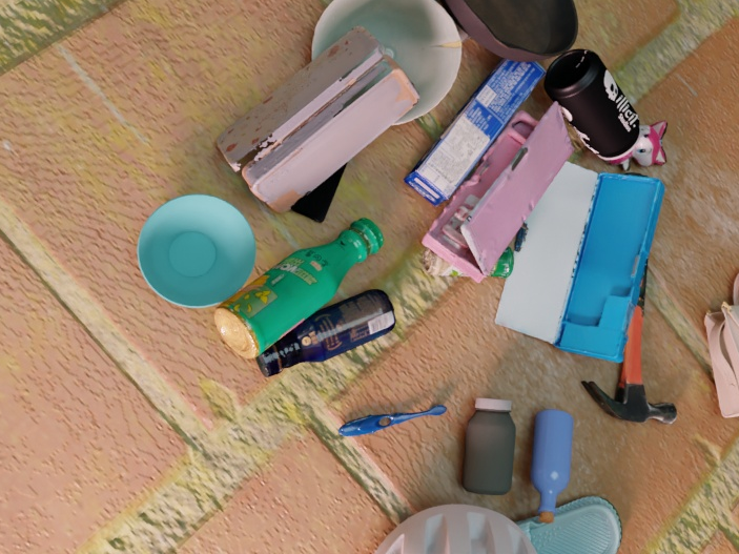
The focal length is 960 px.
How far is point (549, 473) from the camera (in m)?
1.138
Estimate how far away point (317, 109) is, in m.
1.048
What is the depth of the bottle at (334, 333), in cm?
108.9
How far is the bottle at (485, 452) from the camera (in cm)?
114.9
